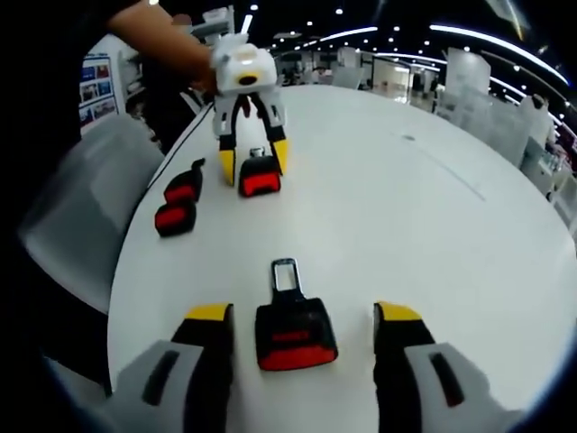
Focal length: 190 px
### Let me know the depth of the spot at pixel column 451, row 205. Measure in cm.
about 20.3 cm

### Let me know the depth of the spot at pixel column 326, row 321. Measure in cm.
about 10.4 cm

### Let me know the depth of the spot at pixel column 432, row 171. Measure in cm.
about 26.7 cm

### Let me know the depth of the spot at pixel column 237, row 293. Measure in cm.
about 14.6 cm

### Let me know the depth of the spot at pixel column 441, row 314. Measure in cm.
about 11.1 cm

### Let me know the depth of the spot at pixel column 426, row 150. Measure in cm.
about 33.6 cm

